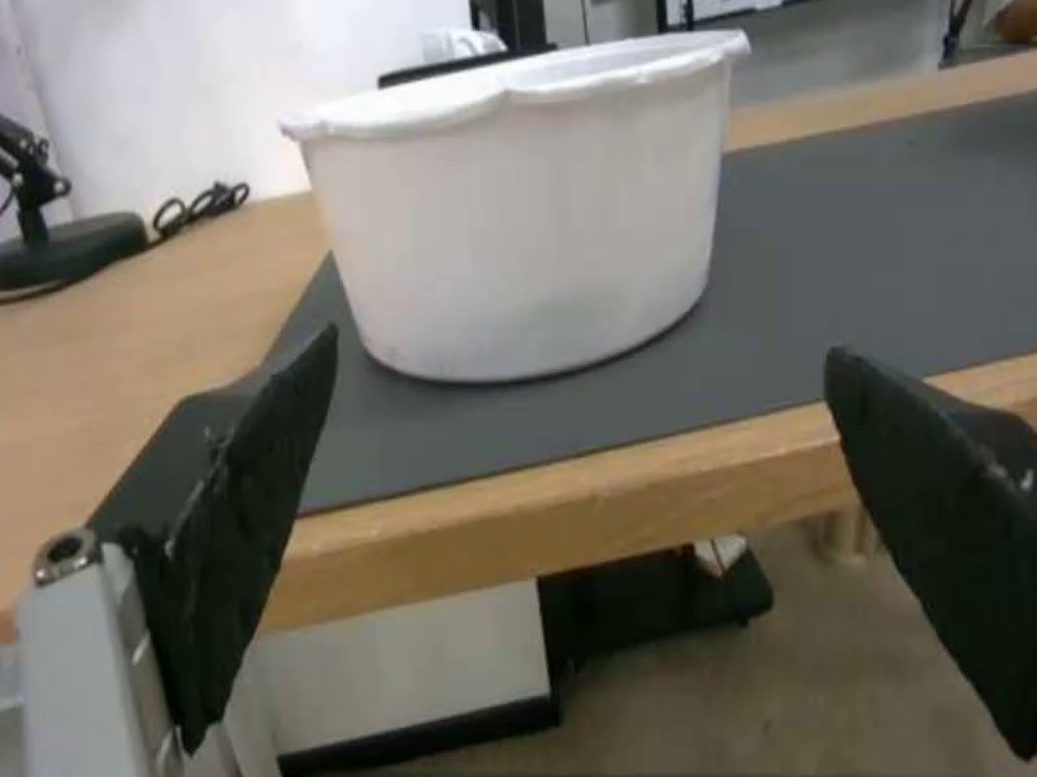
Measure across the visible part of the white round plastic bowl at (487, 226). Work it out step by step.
Actual span ≈ 18.8 cm
Edge pixels: (335, 260), (717, 177)
Span in the image = √((717 − 335)² + (260 − 177)²) = 391 px
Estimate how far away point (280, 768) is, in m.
1.076
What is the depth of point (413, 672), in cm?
108.2
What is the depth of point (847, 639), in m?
1.171
